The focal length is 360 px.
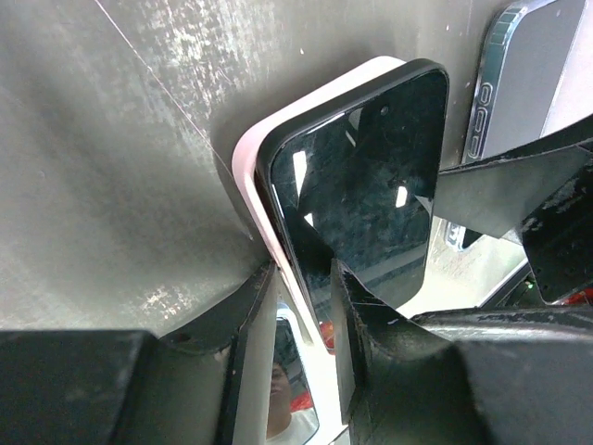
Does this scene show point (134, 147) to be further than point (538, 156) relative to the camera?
No

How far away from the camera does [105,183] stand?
0.314ft

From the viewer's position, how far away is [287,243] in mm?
127

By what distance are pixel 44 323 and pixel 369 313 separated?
9.3 centimetres

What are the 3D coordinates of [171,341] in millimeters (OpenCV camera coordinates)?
(-25, 23, 70)

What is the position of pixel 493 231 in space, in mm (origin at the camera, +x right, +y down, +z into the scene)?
(101, 4, 189)

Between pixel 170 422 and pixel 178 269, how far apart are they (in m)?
0.086

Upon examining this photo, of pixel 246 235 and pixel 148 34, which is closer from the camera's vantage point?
pixel 148 34

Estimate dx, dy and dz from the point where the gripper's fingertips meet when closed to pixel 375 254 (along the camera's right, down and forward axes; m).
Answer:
(0.032, -0.005, 0.012)

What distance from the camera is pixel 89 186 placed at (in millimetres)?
94

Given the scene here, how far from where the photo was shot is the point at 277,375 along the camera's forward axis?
0.179 meters

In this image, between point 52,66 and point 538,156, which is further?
point 538,156

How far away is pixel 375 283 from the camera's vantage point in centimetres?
17.6

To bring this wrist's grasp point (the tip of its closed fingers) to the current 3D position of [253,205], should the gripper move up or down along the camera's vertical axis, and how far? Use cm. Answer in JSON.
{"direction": "up", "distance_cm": 2.5}

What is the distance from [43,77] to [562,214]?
20.7 centimetres

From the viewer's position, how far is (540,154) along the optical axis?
0.155m

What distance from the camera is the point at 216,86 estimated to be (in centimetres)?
10.1

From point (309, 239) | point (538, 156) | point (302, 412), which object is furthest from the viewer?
point (302, 412)

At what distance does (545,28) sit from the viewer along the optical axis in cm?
17.2

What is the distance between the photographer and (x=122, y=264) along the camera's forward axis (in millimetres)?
110

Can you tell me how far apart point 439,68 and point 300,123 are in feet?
0.173

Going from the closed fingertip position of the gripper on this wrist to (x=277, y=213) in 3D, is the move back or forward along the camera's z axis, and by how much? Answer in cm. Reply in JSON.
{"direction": "back", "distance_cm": 3.2}

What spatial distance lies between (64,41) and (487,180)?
16.6 cm

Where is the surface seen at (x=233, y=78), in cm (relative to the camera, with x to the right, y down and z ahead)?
(-1.9, -4.1, 10.3)

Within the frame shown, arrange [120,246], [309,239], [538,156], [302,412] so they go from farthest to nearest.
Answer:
[302,412] > [538,156] > [309,239] > [120,246]

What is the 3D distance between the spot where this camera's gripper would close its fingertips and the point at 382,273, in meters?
0.045

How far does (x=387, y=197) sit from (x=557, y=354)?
0.371 ft
